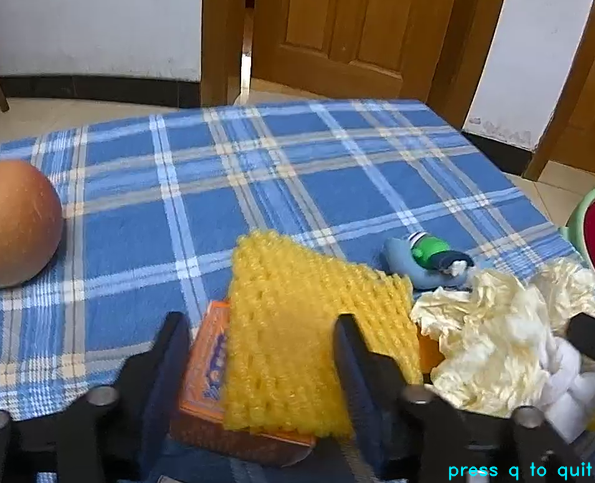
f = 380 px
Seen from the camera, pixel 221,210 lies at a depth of 241 mm.
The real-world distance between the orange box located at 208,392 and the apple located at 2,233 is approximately 128 mm.
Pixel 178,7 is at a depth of 1088 mm.
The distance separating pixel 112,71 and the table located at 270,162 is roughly 1368 mm.
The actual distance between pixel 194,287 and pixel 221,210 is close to 62 mm.
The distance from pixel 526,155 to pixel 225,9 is 1273 mm.
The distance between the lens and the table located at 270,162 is 284 mm.
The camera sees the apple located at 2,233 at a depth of 144 mm.
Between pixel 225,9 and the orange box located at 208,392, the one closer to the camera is the orange box located at 208,392.
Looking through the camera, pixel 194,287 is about 198 mm away.
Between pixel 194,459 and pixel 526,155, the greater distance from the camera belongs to pixel 526,155.
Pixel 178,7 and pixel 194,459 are 1352 mm apart.
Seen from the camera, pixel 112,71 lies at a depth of 1283 mm.
